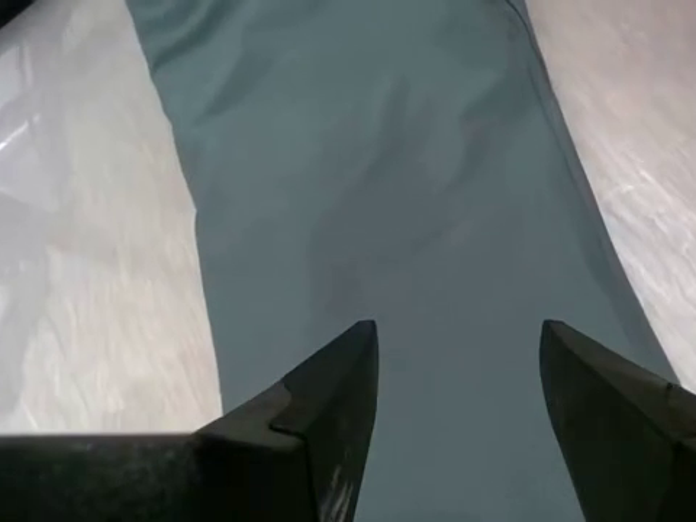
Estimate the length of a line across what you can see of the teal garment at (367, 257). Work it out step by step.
True size ≈ 24.5 cm
Opposite edges: (205, 296), (593, 204)
Size in pixels = √((593 − 205)² + (296 − 204)²) = 399 px
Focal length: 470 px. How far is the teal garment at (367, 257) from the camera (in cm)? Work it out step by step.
Distance = focal length × true size ÷ size in pixels = 470 × 24.5 ÷ 399 = 28.9 cm
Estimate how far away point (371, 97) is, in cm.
31.1
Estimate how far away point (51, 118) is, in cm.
39.7
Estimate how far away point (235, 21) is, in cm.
35.5
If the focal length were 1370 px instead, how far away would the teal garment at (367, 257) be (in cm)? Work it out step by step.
Distance = focal length × true size ÷ size in pixels = 1370 × 24.5 ÷ 399 = 84.1 cm
